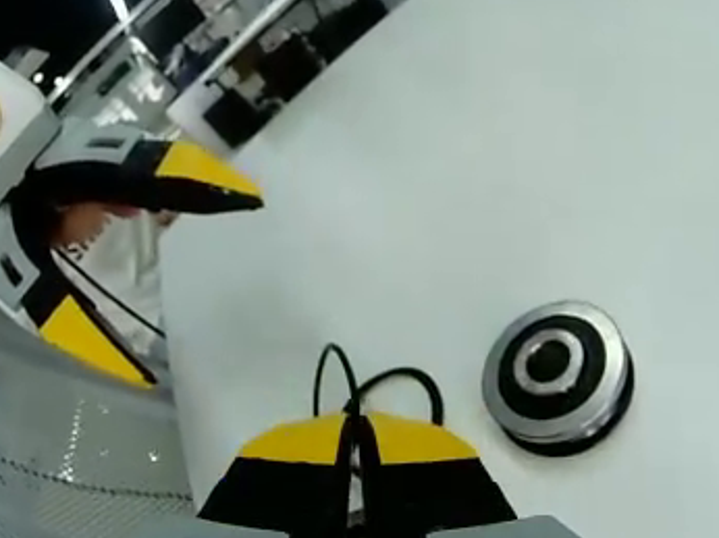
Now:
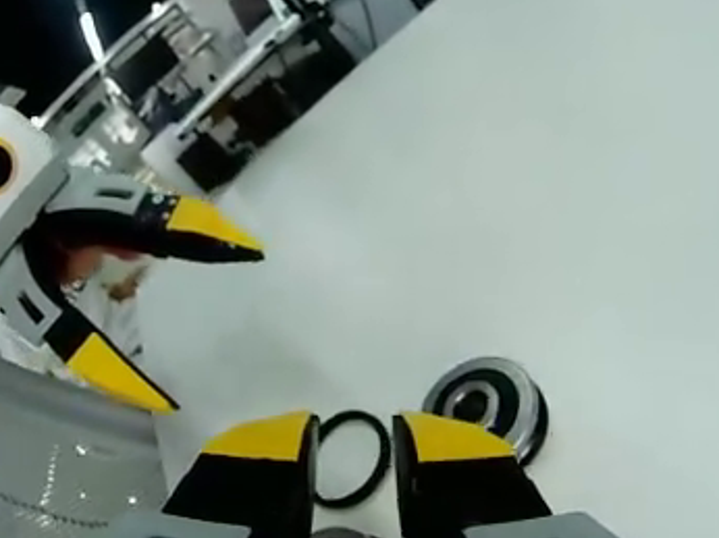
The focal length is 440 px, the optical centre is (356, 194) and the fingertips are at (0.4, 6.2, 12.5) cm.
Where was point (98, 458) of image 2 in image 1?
[120, 416]
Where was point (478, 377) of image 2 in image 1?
[559, 324]
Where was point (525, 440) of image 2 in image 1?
[609, 406]
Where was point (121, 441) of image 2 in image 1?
[139, 400]
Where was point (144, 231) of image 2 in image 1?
[133, 181]
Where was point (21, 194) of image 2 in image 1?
[7, 150]
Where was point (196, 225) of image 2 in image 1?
[187, 170]
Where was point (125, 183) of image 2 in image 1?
[120, 132]
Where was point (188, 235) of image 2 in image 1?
[178, 182]
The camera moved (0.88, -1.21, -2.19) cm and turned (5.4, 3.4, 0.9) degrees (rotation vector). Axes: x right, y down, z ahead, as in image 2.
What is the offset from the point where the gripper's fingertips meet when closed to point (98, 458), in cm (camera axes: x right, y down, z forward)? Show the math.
In image 1: (120, 416)
Lens distortion: too large to triangulate
Estimated depth ≈ 22.1 cm
Right of the camera ≈ -17.5 cm
Down from the camera ≈ 17.9 cm
From the fingertips = (right, down, depth) - fingertips = (-17.5, 17.9, 22.1) - (0.4, 6.2, 12.5) = (-17.9, 11.7, 9.6) cm
Between the fingers? no
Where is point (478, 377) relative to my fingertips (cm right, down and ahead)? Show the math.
In image 1: (559, 324)
Lens distortion: too large to triangulate
Estimated depth ≈ 13.5 cm
Right of the camera ≈ 4.1 cm
Down from the camera ≈ 6.1 cm
From the fingertips = (right, down, depth) - fingertips = (4.1, 6.1, 13.5) - (0.4, 6.2, 12.5) = (3.7, -0.1, 1.0) cm
Between the fingers? maybe
